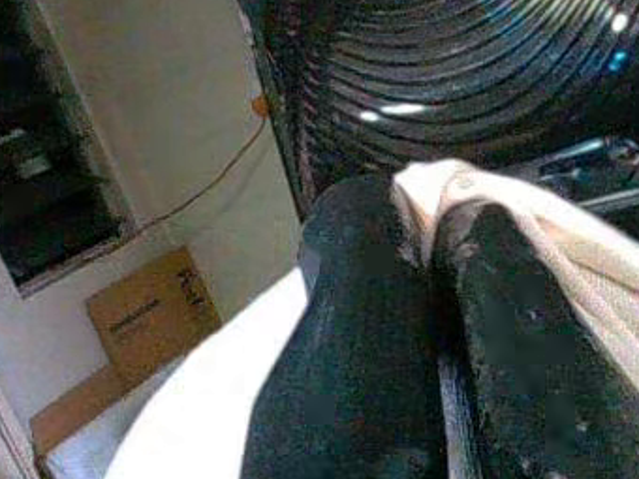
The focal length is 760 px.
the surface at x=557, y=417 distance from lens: 2.4 in
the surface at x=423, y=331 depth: 2.6 in
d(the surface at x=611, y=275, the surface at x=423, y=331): 1.6 in
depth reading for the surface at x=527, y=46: 23.6 in
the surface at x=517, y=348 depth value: 2.6 in
